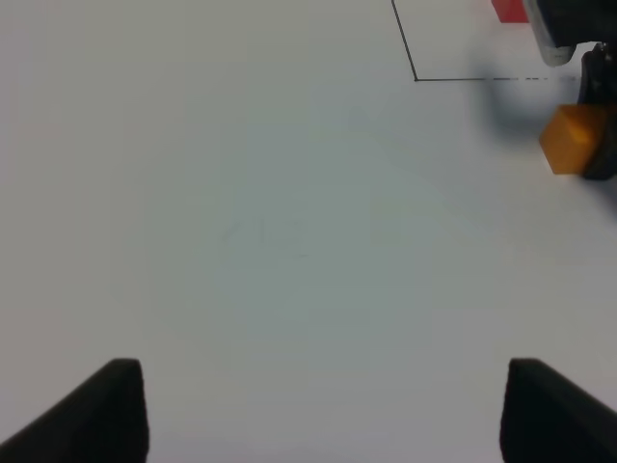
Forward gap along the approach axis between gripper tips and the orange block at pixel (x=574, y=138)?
35.0 cm

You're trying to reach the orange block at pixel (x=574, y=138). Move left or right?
Right

